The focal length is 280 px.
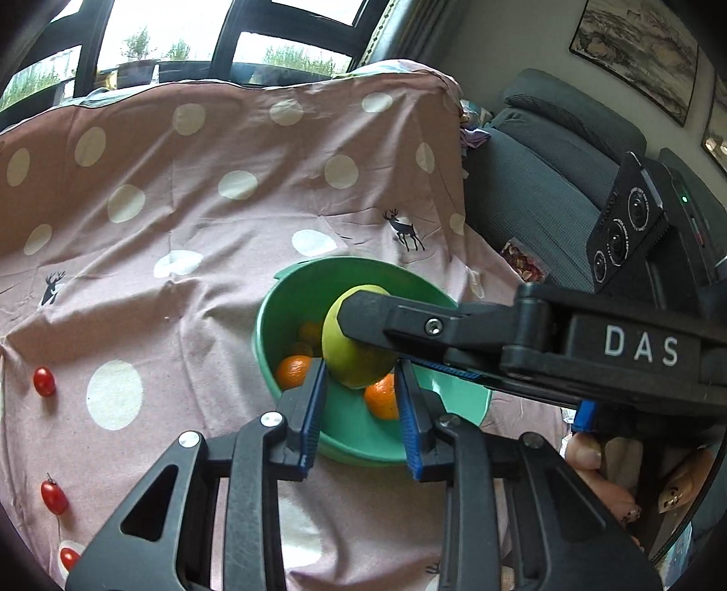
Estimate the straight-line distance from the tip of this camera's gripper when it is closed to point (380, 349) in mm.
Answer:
28

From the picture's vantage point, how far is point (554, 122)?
2.111ft

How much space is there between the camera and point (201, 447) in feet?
0.209

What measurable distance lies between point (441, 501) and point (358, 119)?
64.0 cm

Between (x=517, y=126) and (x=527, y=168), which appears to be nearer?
(x=527, y=168)

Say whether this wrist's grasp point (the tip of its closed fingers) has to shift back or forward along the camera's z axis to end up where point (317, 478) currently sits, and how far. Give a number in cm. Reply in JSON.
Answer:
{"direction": "forward", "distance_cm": 5.5}

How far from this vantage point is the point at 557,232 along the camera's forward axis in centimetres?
56.3

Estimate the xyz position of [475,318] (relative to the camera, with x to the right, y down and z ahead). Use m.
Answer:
(0.027, 0.005, 0.065)

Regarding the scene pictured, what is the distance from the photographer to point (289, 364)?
0.703 feet

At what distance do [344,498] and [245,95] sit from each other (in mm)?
657

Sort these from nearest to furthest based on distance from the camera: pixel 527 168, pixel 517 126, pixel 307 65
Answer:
1. pixel 527 168
2. pixel 517 126
3. pixel 307 65

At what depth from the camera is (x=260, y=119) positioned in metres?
0.435

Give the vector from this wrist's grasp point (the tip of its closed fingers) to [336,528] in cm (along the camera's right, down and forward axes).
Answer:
(-2.1, 13.8, 2.5)

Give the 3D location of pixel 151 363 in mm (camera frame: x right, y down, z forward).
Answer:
(-200, 62, 201)

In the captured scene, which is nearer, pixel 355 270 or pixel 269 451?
pixel 269 451

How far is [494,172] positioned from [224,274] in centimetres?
70.9

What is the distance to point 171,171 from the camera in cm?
34.4

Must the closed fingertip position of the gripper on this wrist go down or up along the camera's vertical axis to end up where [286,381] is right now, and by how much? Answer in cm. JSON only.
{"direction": "down", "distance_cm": 3.1}

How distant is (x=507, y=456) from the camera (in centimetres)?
6.5

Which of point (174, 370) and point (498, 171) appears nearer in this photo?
point (174, 370)

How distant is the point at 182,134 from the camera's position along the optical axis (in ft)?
1.150

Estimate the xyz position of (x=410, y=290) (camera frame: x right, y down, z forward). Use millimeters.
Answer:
(51, -8, 302)

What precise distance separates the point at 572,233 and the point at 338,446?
72.0cm

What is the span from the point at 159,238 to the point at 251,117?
0.302m

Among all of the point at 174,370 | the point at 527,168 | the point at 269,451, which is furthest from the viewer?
the point at 527,168

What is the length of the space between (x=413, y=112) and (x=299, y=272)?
47.9 cm

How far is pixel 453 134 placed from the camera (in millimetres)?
556
